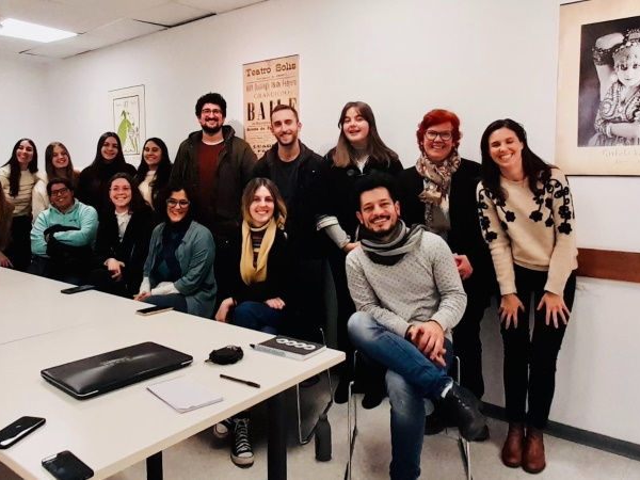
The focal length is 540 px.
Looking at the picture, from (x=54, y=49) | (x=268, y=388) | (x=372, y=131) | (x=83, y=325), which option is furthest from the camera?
(x=54, y=49)

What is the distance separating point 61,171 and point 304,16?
220cm

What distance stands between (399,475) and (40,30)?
437cm

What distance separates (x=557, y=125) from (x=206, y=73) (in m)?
2.58

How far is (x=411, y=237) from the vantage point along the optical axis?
218 cm

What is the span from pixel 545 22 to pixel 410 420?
1911 mm

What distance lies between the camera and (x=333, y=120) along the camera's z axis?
11.2ft

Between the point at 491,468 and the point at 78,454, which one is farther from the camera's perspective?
the point at 491,468

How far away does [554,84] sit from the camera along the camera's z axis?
257 cm

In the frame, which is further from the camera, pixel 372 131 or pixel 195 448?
pixel 372 131

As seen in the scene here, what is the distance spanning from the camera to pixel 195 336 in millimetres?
1795

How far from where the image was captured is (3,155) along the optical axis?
5338 millimetres

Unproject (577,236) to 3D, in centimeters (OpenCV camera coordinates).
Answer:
(120, -2, 258)

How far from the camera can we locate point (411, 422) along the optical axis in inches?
76.3

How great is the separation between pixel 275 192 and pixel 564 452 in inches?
72.4

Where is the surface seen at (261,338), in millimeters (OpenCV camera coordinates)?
(-191, 323, 1779)

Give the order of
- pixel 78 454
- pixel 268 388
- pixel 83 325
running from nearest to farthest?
1. pixel 78 454
2. pixel 268 388
3. pixel 83 325

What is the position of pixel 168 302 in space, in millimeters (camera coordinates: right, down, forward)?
(-788, 323, 2798)

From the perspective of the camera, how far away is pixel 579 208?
2.56 meters

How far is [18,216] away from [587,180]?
3.87 meters

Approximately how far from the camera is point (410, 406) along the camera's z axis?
1948 mm

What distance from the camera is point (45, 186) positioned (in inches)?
165

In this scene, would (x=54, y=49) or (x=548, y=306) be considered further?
(x=54, y=49)
